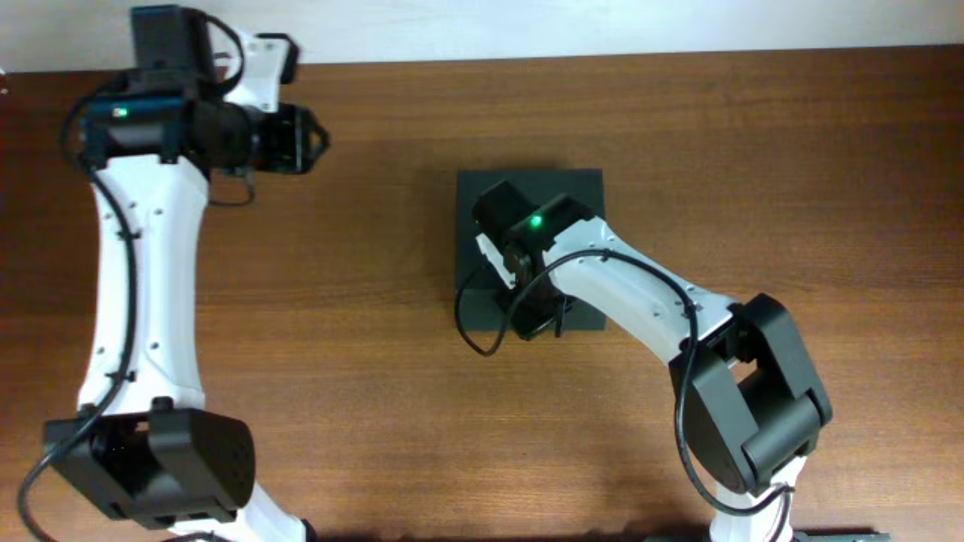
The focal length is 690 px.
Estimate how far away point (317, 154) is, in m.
0.716
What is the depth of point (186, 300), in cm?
47.6
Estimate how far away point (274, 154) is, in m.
0.655
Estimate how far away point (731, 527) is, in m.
0.632
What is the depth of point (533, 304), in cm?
77.1
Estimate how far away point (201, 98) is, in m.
0.524
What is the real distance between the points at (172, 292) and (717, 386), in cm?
37.3
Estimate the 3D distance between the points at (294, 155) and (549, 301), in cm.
30.6
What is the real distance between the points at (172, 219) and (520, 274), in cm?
31.6
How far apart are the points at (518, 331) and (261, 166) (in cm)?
33.4
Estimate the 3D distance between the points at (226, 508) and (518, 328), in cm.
39.6
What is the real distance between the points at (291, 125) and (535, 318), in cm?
34.3
